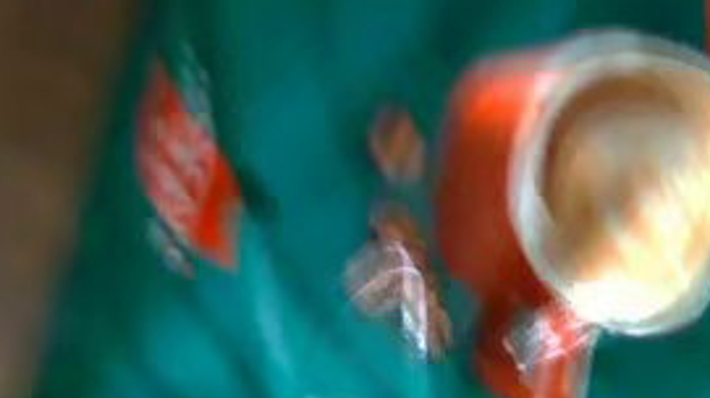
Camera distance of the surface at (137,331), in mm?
167 mm
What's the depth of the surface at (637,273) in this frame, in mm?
159 mm
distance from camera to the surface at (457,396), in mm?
158 mm
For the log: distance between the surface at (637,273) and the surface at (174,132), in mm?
90 mm
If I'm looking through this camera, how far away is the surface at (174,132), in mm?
160 mm
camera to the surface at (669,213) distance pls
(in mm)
160 mm
